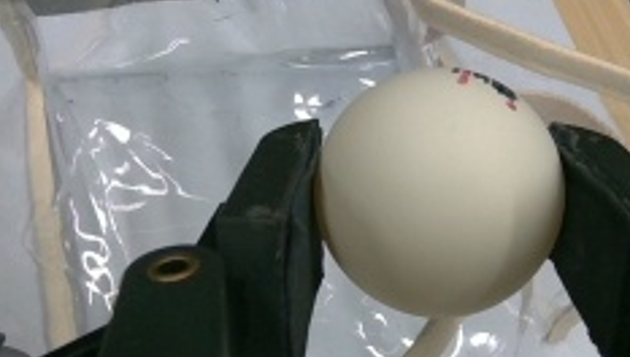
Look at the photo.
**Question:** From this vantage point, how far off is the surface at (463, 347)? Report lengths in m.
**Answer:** It's 0.314m away.

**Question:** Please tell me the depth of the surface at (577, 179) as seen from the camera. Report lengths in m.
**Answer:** I'd estimate 0.080m.

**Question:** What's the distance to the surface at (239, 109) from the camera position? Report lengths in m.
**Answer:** Its depth is about 0.348m.

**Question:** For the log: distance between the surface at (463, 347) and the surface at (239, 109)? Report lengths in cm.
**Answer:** Around 18.3cm.

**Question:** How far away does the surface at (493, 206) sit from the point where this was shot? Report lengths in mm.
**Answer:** 78mm from the camera.

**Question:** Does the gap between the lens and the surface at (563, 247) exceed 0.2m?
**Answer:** No

